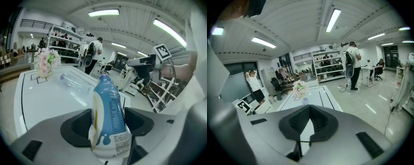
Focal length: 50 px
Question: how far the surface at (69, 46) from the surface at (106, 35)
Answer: 2.9 m

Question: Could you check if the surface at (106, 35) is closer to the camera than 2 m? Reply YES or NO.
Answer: NO

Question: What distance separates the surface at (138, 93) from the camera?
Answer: 2.6 m

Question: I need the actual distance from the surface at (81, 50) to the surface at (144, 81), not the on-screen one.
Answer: 4.7 m

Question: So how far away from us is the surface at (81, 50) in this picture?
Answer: 2.9 m

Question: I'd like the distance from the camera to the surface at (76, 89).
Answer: 0.3 m

